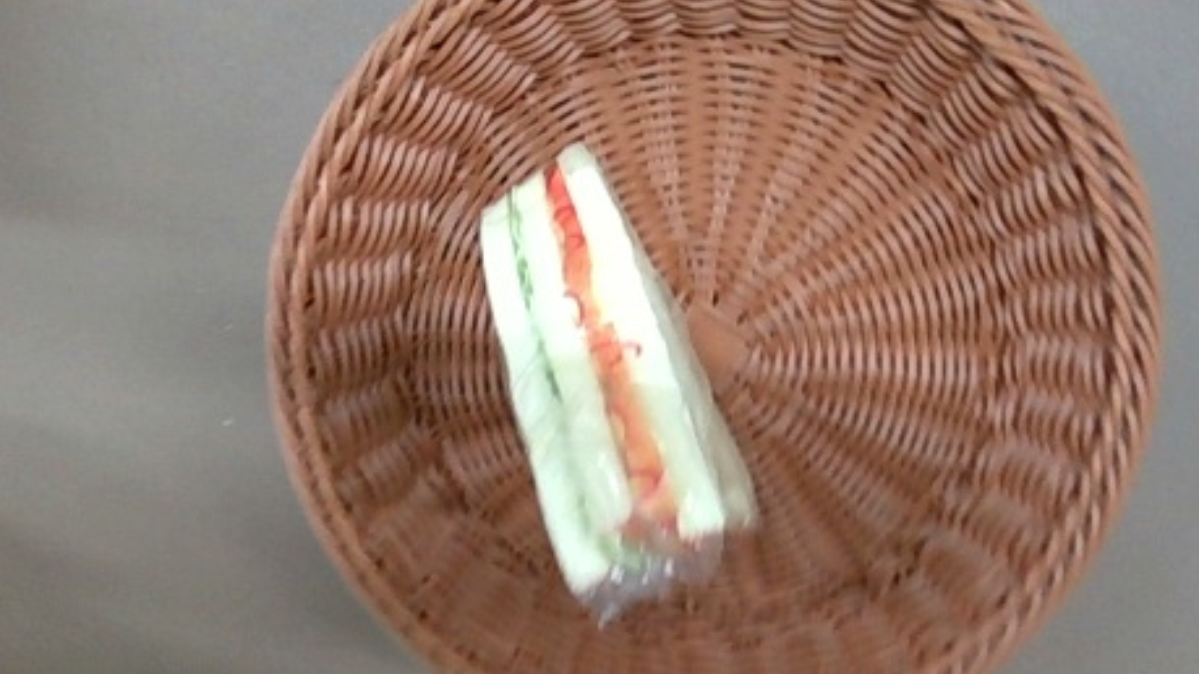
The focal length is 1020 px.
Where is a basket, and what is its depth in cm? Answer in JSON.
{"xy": [920, 142], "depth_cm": 35.3}
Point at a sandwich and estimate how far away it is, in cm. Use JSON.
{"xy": [609, 387], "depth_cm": 28.9}
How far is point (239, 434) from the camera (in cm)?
40.7
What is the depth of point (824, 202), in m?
0.355
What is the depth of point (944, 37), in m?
0.311
